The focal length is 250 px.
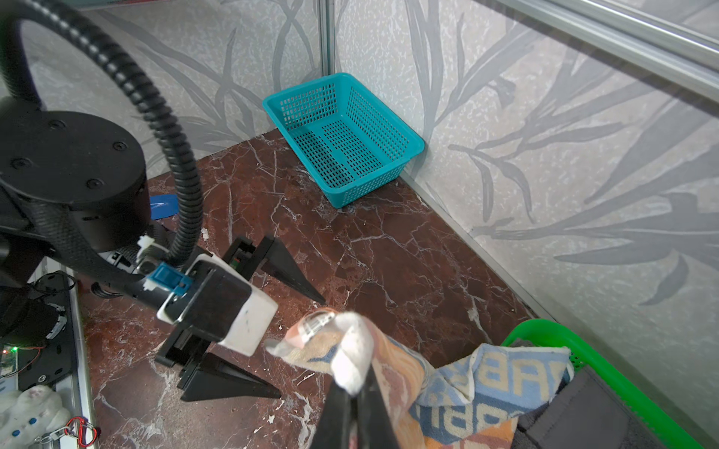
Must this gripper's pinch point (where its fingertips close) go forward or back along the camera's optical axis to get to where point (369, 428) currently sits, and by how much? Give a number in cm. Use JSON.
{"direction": "back", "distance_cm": 3.2}

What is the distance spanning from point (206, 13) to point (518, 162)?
2.246 ft

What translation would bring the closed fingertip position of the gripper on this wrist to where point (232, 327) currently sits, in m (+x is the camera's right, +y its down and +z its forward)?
(-0.064, 0.001, 0.044)

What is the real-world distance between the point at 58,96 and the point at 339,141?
1.909ft

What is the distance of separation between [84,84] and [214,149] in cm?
28.0

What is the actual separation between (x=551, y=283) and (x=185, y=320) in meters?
0.589

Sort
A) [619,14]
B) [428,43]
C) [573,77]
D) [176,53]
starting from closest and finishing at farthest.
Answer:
[619,14] → [573,77] → [428,43] → [176,53]

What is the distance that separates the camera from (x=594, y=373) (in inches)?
14.04

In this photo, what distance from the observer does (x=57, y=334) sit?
0.433 meters

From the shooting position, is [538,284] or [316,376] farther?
[538,284]

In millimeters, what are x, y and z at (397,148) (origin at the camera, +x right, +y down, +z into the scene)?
(119, -183, 638)

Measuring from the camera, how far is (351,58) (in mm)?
680

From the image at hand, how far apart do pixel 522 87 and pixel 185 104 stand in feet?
2.353

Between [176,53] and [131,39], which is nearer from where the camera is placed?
[131,39]

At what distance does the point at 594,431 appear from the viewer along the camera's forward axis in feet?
1.091

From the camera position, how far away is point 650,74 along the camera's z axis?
27.7 cm

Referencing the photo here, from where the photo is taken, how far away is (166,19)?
51.0 centimetres

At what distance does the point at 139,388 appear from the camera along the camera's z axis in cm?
40.7

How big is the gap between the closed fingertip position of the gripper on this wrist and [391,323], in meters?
0.405

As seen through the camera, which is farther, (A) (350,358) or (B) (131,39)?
(B) (131,39)

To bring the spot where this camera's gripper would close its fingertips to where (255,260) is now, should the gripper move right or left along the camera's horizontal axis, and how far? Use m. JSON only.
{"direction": "left", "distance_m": 0.080}

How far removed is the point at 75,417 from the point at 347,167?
64.9cm

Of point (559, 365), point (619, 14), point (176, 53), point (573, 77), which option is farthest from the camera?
point (176, 53)

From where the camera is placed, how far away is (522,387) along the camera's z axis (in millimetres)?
297

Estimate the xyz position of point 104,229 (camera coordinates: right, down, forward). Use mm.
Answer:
(-144, 2, 148)

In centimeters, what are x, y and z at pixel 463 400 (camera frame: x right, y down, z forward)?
(13.4, 19.3, 29.9)

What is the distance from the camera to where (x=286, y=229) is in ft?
1.871
